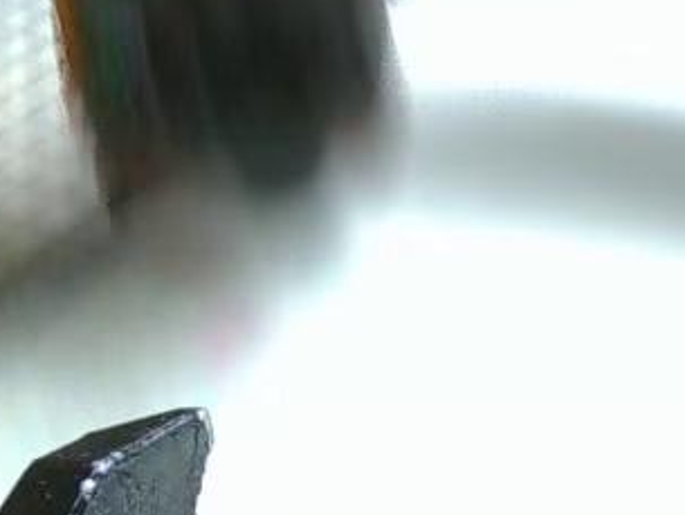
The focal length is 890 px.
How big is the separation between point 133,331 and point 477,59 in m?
0.141

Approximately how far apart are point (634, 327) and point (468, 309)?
35mm

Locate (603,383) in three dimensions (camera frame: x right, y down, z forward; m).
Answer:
(0.051, 0.024, 0.168)

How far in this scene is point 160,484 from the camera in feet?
0.293

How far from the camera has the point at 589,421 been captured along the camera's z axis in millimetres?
161

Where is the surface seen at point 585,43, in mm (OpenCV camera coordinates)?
(76, -66, 279)

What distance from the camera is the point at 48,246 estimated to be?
8.43 inches

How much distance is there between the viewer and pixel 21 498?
0.240ft

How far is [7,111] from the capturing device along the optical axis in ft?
0.870

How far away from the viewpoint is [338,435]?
0.534 feet

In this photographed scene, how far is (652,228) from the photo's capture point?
20.6cm

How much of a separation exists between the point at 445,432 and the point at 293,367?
0.035 m

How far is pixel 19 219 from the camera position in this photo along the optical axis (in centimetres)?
22.4

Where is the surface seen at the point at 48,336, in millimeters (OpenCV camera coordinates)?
(-61, 17, 189)

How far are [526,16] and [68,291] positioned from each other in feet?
0.574

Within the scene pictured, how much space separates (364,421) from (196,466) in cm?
6.7

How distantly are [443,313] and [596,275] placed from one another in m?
0.036

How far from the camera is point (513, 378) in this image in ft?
0.561
